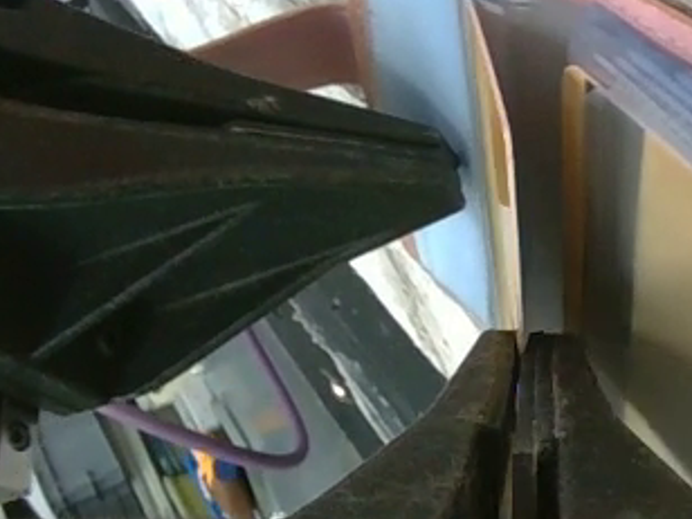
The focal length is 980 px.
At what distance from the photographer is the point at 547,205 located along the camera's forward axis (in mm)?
143

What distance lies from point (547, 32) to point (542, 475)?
0.218ft

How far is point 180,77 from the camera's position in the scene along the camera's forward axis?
17.1cm

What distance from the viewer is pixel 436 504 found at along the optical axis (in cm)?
8.2

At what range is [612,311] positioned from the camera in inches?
5.35

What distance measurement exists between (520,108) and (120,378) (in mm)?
98

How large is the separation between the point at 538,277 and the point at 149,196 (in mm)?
62

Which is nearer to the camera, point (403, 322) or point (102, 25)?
point (102, 25)

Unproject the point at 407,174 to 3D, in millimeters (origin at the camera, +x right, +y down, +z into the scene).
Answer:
(11, -15, 175)

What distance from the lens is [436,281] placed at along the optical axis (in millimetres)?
224

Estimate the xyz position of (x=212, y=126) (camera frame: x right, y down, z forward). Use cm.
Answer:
(-2.2, -2.3, 17.4)

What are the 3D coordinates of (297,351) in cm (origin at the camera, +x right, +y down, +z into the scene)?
(-1.9, 4.0, 44.1)

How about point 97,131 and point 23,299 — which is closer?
point 97,131

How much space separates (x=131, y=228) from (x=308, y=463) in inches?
15.01

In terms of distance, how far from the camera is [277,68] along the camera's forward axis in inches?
8.38

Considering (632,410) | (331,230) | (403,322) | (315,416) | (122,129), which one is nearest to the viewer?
(632,410)

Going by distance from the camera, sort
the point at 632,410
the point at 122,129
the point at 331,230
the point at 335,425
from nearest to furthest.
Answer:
the point at 632,410
the point at 122,129
the point at 331,230
the point at 335,425

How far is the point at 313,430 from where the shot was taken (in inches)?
19.56

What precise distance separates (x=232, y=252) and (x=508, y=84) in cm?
6.4

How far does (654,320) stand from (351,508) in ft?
0.196

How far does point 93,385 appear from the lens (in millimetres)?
195

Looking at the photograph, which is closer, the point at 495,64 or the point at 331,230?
the point at 495,64

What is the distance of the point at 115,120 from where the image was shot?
163 mm
